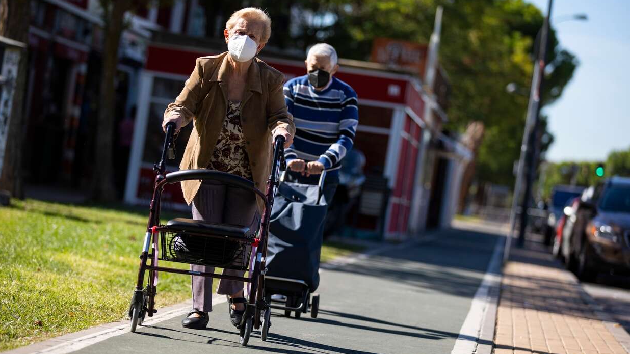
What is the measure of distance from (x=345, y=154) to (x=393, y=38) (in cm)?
2344

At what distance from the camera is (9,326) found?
557 centimetres

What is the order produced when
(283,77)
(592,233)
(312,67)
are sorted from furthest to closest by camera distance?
1. (592,233)
2. (312,67)
3. (283,77)

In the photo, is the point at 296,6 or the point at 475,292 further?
the point at 296,6

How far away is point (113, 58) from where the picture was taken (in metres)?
18.0

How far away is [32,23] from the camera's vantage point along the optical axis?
21406mm

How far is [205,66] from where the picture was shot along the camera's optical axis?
6135 millimetres

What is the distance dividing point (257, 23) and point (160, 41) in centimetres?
1626

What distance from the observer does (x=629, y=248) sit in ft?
54.6

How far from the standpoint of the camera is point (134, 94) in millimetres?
27659

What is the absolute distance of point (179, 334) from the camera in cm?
619

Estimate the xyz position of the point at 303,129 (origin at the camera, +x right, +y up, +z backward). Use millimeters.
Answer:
(-86, 361, -7582)

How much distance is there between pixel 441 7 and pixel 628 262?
14.5m

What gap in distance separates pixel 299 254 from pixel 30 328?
6.62 ft

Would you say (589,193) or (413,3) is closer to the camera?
(589,193)

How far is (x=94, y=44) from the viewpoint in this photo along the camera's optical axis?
81.6 feet

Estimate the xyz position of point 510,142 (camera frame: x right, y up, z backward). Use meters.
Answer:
(13.25, 2.35, -68.23)

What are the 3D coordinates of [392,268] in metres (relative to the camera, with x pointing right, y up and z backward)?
(1.10, -1.30, -14.26)

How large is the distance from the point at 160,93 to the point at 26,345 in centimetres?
1709

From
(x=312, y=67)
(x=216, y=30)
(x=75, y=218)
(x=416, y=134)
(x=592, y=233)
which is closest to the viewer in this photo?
(x=312, y=67)

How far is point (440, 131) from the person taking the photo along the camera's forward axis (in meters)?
34.6

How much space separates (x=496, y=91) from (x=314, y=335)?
3774 cm

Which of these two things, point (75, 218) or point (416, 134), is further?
point (416, 134)
